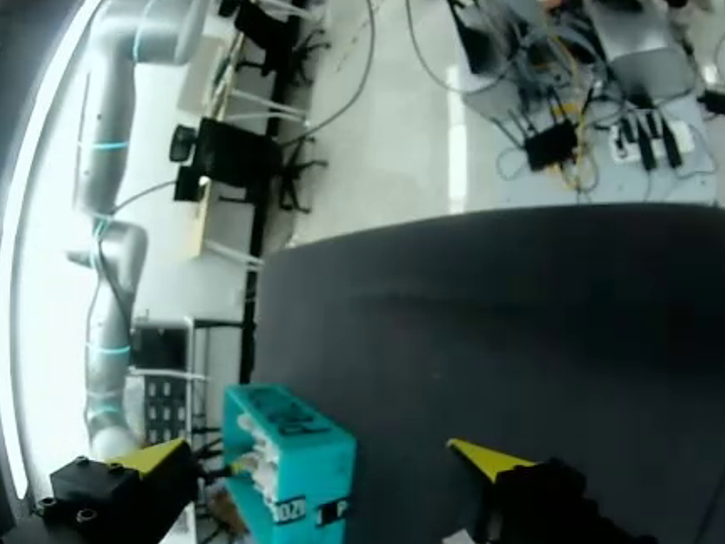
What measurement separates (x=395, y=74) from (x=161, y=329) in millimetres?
2536

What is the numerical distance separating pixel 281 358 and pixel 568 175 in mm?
1032

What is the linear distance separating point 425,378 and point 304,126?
2859mm

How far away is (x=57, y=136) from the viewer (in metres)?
2.220

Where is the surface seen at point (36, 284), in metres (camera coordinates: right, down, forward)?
(-2.864, 0.009, 2.152)

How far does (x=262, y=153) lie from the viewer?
7.895 feet

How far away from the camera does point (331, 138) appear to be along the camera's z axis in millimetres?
2504

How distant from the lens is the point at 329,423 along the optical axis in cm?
67.1

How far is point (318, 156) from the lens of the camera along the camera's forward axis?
8.612 feet

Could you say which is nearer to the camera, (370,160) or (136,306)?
(370,160)

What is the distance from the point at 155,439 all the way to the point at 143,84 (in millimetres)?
3386

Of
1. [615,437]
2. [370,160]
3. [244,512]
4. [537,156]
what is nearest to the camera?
[615,437]

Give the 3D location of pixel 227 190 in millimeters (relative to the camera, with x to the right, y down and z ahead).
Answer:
(-1054, -670, 2631)

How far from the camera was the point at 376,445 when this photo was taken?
1.837 feet

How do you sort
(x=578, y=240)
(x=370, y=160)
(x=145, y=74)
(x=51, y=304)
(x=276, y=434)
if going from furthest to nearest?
(x=145, y=74) → (x=51, y=304) → (x=370, y=160) → (x=276, y=434) → (x=578, y=240)

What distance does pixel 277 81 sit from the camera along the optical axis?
136.03 inches

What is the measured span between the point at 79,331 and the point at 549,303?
341.9 centimetres

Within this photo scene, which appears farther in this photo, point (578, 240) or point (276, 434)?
point (276, 434)

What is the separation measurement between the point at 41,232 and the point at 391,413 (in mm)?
3375

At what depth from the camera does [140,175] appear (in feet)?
8.956

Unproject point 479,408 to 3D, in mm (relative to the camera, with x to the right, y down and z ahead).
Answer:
(153, 170, 412)

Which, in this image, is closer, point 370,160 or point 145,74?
point 370,160

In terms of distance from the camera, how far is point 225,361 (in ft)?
10.472
